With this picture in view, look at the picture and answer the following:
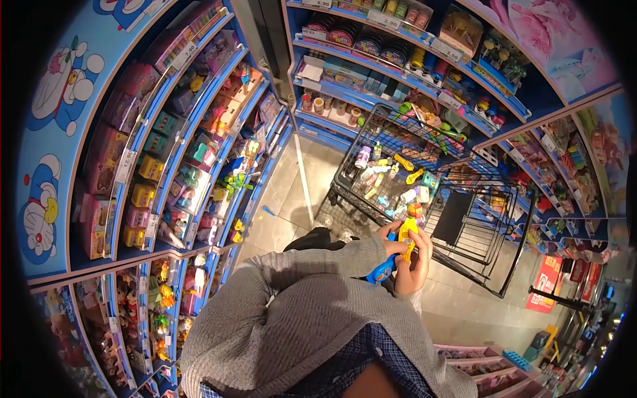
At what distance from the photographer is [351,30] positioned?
516 mm

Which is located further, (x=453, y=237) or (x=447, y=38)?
(x=453, y=237)

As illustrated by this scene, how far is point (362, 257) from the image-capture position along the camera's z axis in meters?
0.33

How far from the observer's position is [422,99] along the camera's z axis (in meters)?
0.78

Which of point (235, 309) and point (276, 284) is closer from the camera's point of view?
point (235, 309)

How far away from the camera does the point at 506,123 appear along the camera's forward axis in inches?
20.57

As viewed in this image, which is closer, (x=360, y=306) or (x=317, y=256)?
(x=360, y=306)

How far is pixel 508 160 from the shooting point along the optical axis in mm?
822

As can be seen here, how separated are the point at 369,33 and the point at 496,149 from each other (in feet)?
2.84

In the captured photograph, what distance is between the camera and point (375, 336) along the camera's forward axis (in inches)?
7.57

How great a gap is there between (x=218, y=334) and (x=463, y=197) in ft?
3.43

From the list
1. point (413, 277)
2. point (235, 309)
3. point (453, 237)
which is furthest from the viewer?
point (453, 237)

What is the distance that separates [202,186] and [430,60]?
3.329 ft

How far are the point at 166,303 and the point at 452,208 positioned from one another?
153.9 cm

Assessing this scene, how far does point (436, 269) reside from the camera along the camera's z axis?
4.860 ft

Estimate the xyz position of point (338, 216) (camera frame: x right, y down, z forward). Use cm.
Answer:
(5.4, 11.1, 144.3)

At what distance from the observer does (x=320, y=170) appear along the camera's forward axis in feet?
4.75

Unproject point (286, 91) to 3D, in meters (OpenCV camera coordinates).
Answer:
(-0.363, -0.890, 1.474)

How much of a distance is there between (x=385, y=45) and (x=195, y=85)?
659 mm

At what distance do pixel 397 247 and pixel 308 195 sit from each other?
114.3 cm

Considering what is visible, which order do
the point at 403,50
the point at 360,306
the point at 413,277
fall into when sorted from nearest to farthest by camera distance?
1. the point at 360,306
2. the point at 413,277
3. the point at 403,50

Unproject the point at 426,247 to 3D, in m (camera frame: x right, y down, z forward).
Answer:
(0.176, 0.087, 0.340)

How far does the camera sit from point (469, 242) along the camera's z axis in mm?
720
